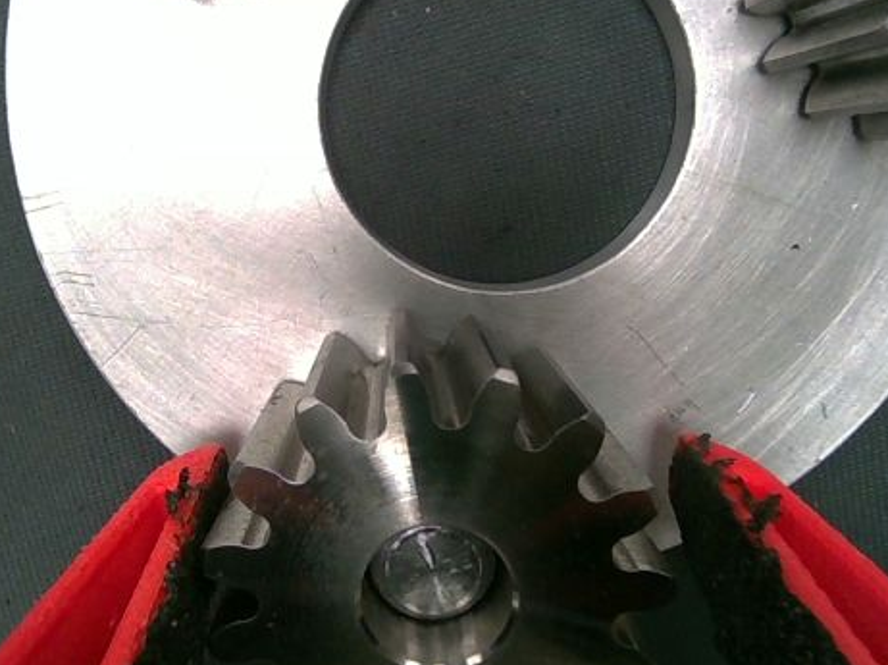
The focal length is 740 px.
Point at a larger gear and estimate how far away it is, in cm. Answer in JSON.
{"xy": [438, 544], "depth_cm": 8.1}
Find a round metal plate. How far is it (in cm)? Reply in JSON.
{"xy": [796, 259], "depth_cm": 10.2}
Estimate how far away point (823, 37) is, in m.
0.084
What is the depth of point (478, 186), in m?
0.106
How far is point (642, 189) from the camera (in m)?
0.106
